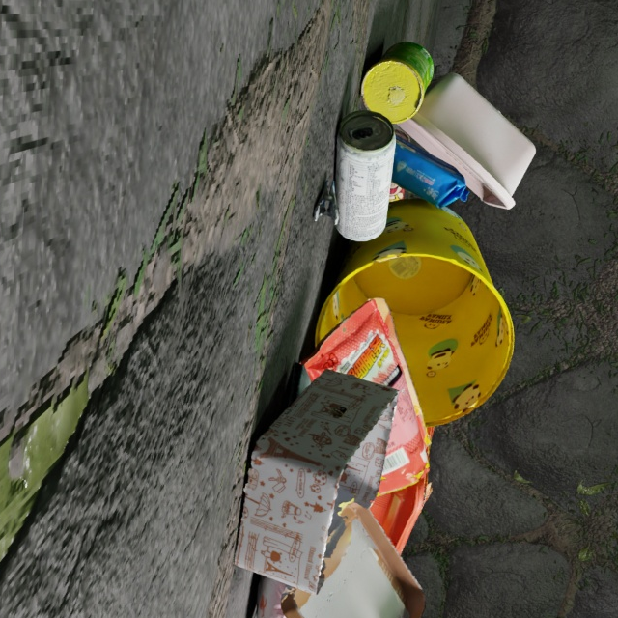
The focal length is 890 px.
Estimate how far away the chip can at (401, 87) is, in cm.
108.7
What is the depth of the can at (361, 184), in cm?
91.9
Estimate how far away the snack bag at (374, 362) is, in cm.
99.5
